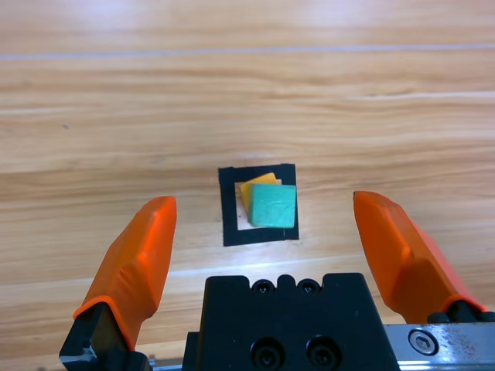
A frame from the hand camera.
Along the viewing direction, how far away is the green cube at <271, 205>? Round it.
about 29 cm

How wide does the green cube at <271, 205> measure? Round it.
about 4 cm

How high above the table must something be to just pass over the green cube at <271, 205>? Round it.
about 12 cm

